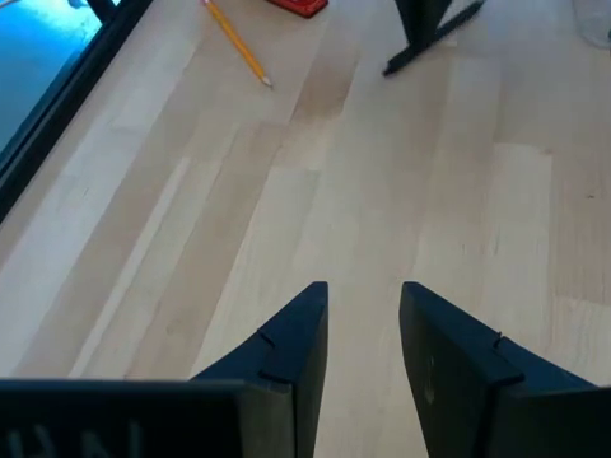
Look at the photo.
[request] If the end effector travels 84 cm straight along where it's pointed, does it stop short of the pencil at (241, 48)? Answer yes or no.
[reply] no
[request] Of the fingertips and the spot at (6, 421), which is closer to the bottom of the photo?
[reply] the spot at (6, 421)
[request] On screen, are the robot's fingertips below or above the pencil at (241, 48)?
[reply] below
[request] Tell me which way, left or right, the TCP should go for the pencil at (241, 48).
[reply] left
